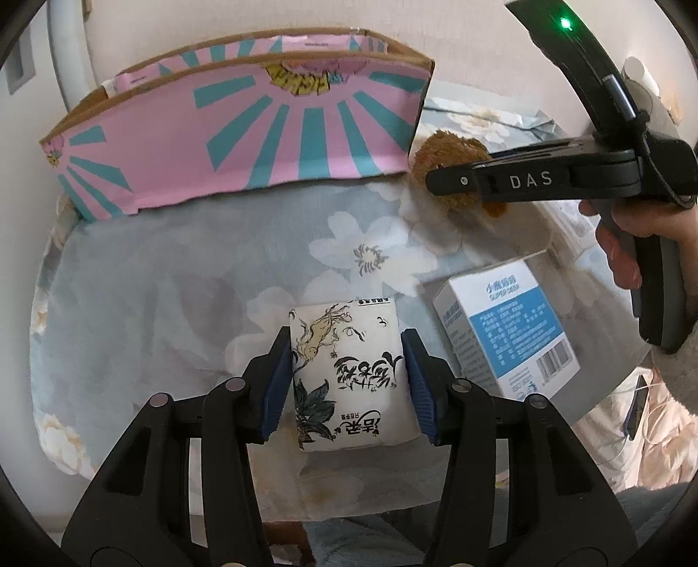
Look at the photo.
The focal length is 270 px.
which of the white tissue pack @ (x=351, y=375) and the spot at (x=500, y=413) does the camera see from farther away
A) the spot at (x=500, y=413) B) the white tissue pack @ (x=351, y=375)
B
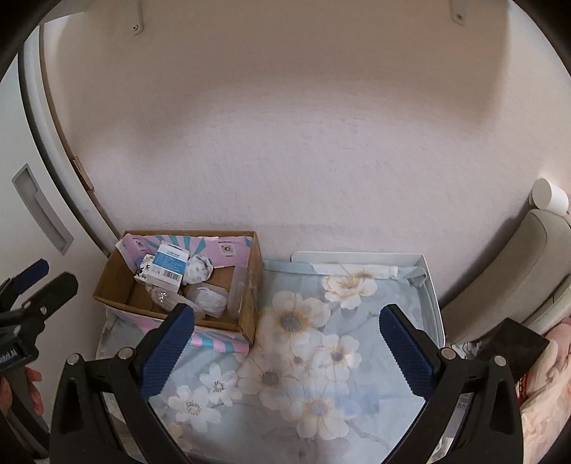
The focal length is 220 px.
which of the spot at (x=389, y=155) and the spot at (x=207, y=157) does the camera see from farther away
A) the spot at (x=207, y=157) B) the spot at (x=389, y=155)
A
